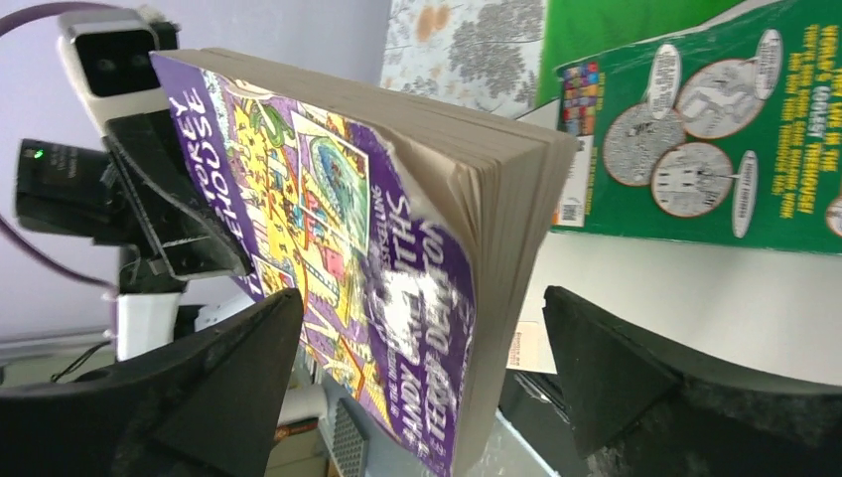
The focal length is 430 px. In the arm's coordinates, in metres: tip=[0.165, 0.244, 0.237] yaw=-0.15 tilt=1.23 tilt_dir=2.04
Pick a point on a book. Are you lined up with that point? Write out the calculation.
Book: at (700, 113)
Going straight down, the gripper lands at: (716, 272)
Error right in the picture ≈ -0.002 m
Error up in the picture ≈ 0.095 m
Picture right, in the arm's axes = (cos(yaw), sin(yaw)) = (cos(-0.15), sin(-0.15)) = (0.989, -0.149)
Picture up, in the arm's axes = (-sin(yaw), cos(yaw)) = (0.149, 0.989)
Move = error right × picture right + error up × picture up = -0.002 × (0.989, -0.149) + 0.095 × (0.149, 0.989) = (0.012, 0.094) m
Target = tip + move = (0.165, 0.244) + (0.012, 0.094) = (0.177, 0.338) m
Distance to move = √(0.012² + 0.094²) = 0.095 m
Lined up (within 0.02 m)? 0.095 ≥ 0.02, so no
